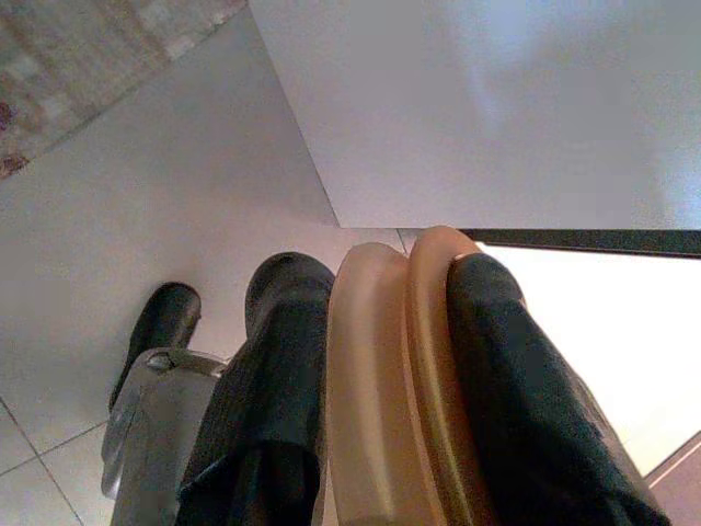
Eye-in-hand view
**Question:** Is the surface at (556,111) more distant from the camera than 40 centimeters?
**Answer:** no

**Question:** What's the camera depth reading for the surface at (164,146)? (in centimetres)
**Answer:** Looks like 57.4 centimeters.

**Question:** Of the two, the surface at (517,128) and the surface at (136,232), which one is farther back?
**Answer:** It would be the surface at (136,232).

